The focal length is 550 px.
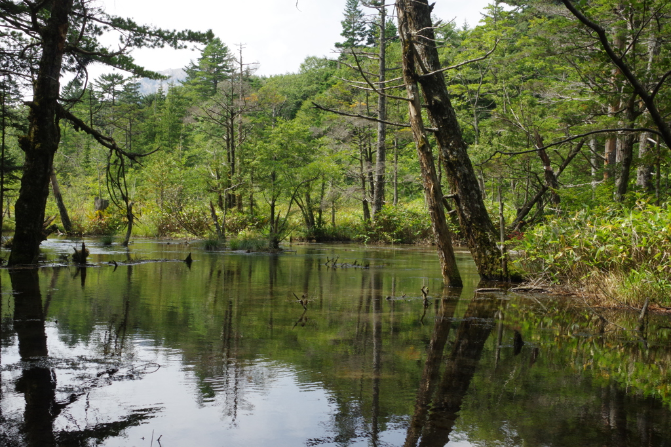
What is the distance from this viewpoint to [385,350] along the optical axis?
181 inches

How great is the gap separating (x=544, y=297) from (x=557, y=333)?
2.94 meters

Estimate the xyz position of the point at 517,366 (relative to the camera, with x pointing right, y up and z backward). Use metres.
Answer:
(1.38, -1.09, -4.15)

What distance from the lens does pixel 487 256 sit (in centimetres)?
934

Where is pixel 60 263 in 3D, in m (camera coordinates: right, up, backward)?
(-5.89, -0.86, -11.69)

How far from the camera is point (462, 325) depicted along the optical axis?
5.77m

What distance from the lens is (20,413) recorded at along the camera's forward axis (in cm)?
289

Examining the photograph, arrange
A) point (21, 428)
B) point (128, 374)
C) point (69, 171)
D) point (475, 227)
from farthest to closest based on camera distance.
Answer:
point (69, 171), point (475, 227), point (128, 374), point (21, 428)

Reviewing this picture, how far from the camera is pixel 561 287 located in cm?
839

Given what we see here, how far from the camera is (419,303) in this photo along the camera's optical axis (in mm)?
7238

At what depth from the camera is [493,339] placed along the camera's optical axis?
5137 mm

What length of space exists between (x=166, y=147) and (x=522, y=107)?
3439cm

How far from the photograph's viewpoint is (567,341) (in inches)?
201

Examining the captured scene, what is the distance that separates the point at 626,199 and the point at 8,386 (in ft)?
28.6

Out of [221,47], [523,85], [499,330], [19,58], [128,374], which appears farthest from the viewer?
[221,47]

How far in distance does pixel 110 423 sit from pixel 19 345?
2104 mm

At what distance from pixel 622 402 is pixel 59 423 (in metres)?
3.26

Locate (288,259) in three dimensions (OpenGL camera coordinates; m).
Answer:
(-1.27, -0.96, -14.73)

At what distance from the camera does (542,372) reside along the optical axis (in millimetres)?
4008

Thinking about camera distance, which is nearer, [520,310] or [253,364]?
[253,364]

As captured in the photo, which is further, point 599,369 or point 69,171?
point 69,171

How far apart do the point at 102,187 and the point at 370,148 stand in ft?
67.0

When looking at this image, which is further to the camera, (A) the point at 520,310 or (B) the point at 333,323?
(A) the point at 520,310
